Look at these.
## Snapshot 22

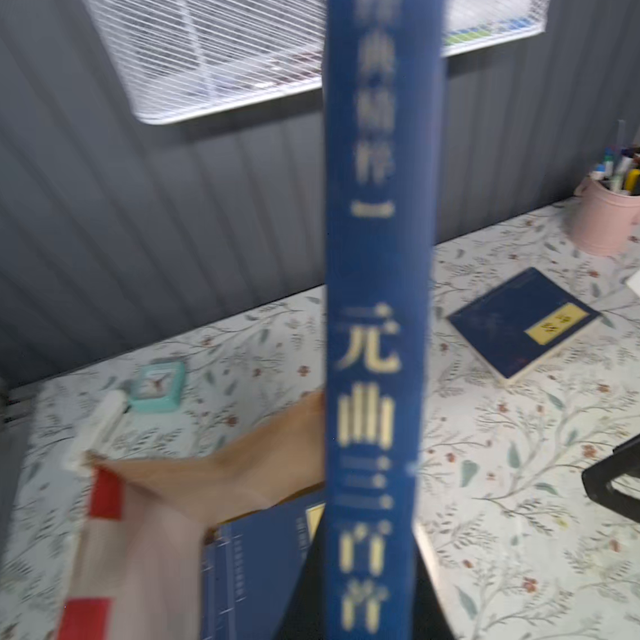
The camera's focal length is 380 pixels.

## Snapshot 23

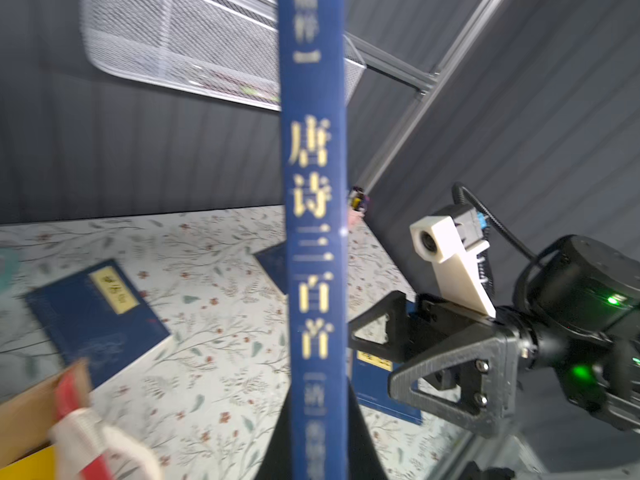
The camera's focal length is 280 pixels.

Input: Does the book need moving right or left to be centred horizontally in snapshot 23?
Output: Right.
